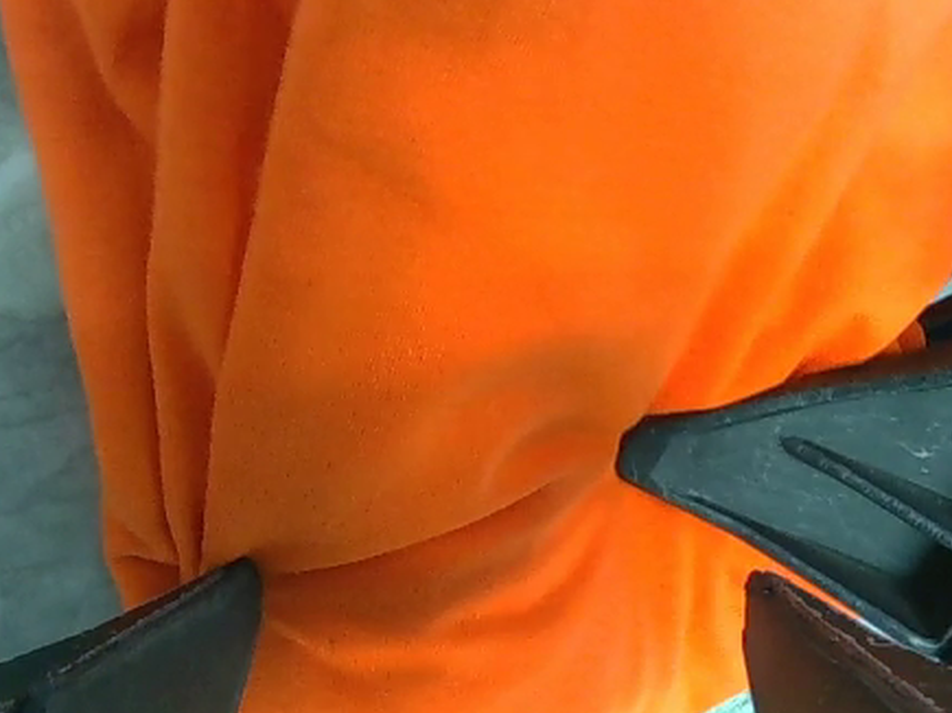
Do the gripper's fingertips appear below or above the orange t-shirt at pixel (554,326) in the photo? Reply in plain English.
The gripper's fingertips appear below the orange t-shirt at pixel (554,326) in the photo.

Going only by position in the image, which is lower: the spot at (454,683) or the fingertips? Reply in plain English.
In the image, the spot at (454,683) appears lower than the fingertips.

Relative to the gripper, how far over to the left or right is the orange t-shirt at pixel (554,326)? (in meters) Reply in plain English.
0.010 m right or so.

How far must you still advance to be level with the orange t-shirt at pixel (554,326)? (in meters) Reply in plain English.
Close to 0.023 m.

